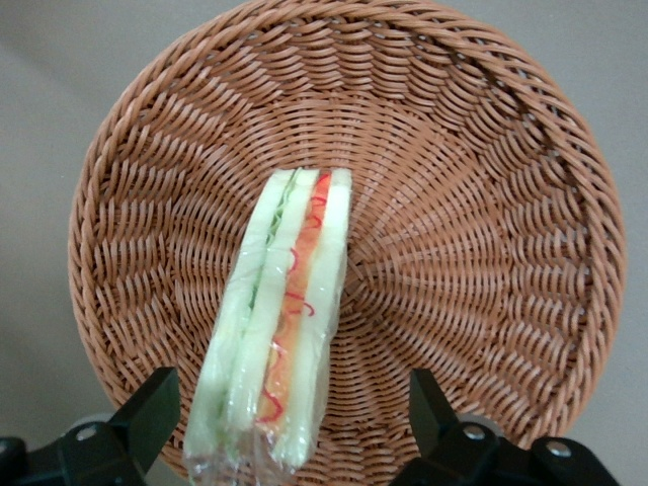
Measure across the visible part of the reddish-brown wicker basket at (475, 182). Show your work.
Actual size ≈ 29.0 cm
Edge pixels: (69, 243), (624, 243)
Size in pixels = 624 - 69 = 555 px
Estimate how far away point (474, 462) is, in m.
0.092
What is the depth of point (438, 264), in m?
0.240
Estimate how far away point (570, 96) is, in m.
0.229
